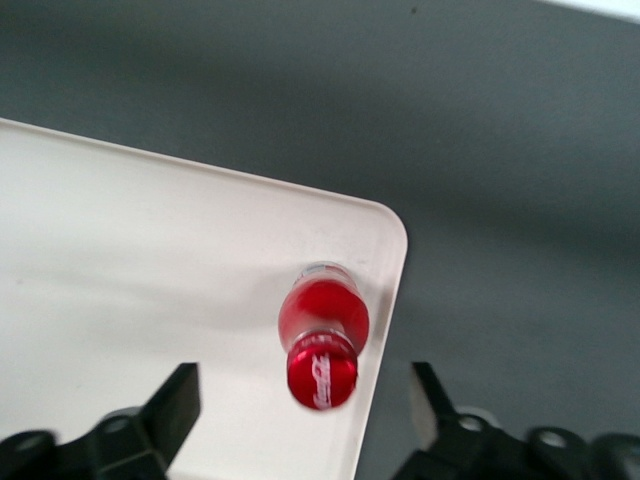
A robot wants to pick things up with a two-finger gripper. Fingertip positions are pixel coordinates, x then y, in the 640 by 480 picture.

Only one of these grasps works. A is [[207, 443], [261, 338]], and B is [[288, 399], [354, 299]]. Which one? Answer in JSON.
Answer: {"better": "B", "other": "slips"}

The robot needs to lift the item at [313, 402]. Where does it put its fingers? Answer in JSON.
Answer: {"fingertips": [[264, 354], [375, 347]]}

